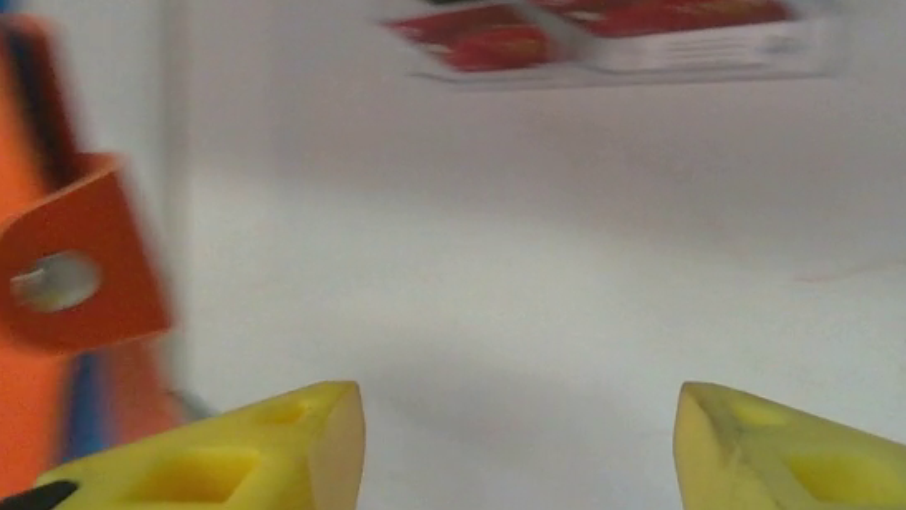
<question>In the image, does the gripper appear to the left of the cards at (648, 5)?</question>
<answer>Yes</answer>
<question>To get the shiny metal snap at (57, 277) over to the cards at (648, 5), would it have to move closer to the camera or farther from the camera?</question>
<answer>Farther</answer>
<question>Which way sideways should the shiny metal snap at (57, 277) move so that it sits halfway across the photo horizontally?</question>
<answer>Right</answer>
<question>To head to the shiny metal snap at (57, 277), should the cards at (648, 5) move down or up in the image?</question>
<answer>Down</answer>
